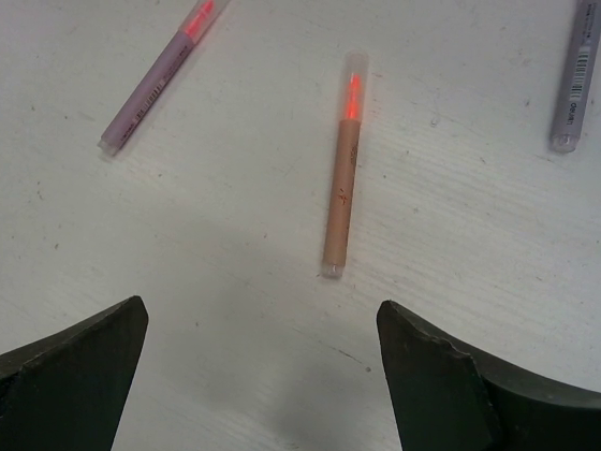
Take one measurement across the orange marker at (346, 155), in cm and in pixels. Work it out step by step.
Actual span ≈ 12.4 cm
Endpoints: (332, 277), (358, 53)
Span in the image = √((358 − 332)² + (277 − 53)²) = 226 px
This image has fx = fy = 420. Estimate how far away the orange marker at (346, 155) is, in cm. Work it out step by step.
Distance from the camera = focal length × actual span ÷ span in the image = 420 × 12.4 ÷ 226 = 23.0 cm
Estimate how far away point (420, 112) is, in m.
0.221
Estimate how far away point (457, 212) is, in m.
0.211
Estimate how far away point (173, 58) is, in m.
0.238
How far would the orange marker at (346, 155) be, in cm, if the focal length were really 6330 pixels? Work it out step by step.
Distance from the camera = focal length × actual span ÷ span in the image = 6330 × 12.4 ÷ 226 = 347.3 cm
